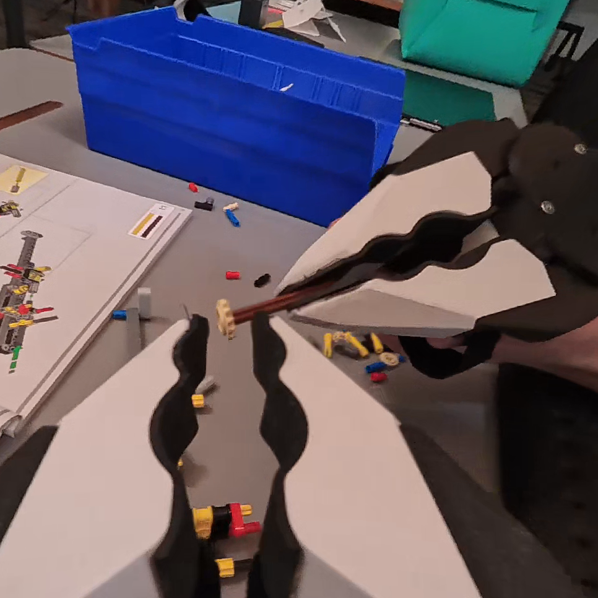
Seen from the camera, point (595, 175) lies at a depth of 23.1 cm.
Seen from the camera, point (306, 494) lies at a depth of 7.8 cm.
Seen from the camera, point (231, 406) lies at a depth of 27.8 cm.
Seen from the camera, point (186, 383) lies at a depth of 10.2 cm.
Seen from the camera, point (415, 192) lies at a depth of 19.4 cm.
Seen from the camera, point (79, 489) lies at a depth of 7.3 cm.
